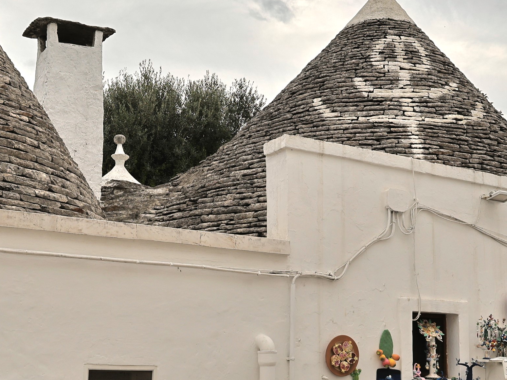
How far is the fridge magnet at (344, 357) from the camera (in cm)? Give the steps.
Endpoints: (341, 334), (341, 376)
Real span ≈ 30.3 cm
Span in the image = 376 - 334 = 42 px
Focal length ≈ 820 px
Depth = focal length * real span / span in the image = 820 * 30.3 / 42 = 591.6 cm
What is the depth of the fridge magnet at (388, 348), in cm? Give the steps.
Endpoints: (382, 331), (395, 367)
Real span ≈ 29.2 cm
Span in the image = sqrt((395 - 382)^2 + (367 - 331)^2) = 38 px
Depth = focal length * real span / span in the image = 820 * 29.2 / 38 = 630.1 cm
